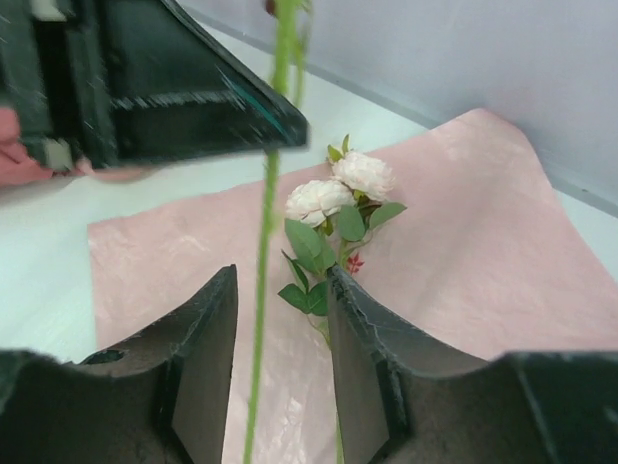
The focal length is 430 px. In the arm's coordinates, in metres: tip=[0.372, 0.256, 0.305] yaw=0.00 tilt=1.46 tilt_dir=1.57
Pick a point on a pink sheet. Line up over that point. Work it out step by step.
Pink sheet: pixel (483, 268)
Going straight down, the gripper lands at: (291, 415)
Gap right in the picture ~ 0.208 m
Gap up in the picture ~ 0.145 m
Picture right, in the arm's axes = (cos(yaw), sin(yaw)) = (cos(0.00), sin(0.00)) = (1.000, 0.000)
Picture up, in the arm's axes = (-sin(yaw), cos(yaw)) = (0.000, 1.000)
Move = gap right * picture right + gap up * picture up = 0.208 * (1.000, 0.000) + 0.145 * (0.000, 1.000) = (0.208, 0.145) m
New position = tip + move = (0.372, 0.256) + (0.208, 0.145) = (0.580, 0.401) m
Distance to move = sqrt(0.208**2 + 0.145**2) = 0.254 m
Lined up before the move (within 0.02 m)? 0.254 >= 0.02, so no
